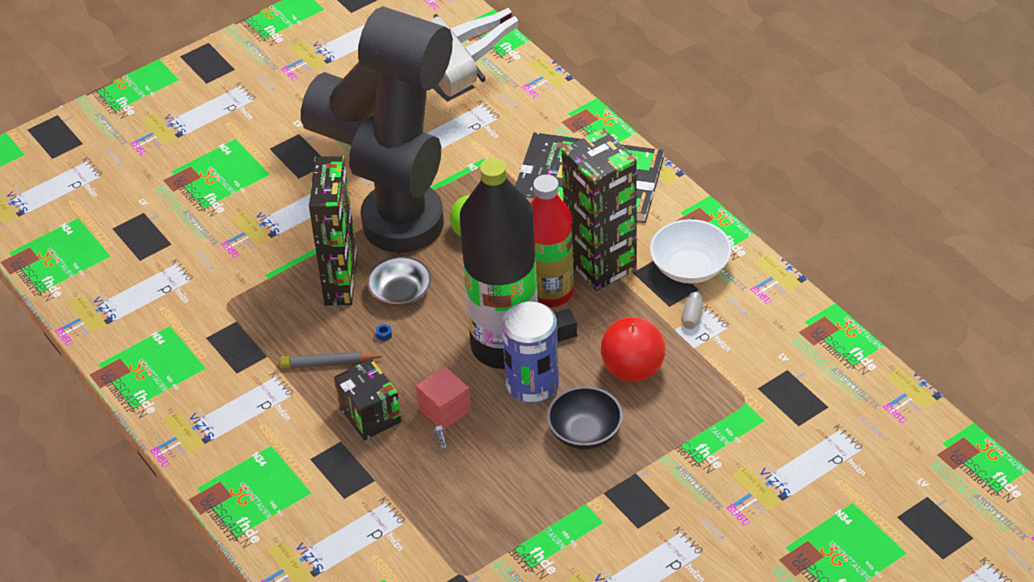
Q: What's the camera depth reading for the can seen at column 531, row 352? Answer in a sentence.
A: I'd say 2.54 meters.
Q: Work out how far the bottle seen at column 496, row 258 is from the camera's viewpoint. Answer in a sentence.
A: It's 2.51 meters away.
Q: which of the surface at column 598, row 71 and the block seen at column 565, row 325 does the camera see from farther away
Answer in a sentence.
A: The more distant is the surface at column 598, row 71.
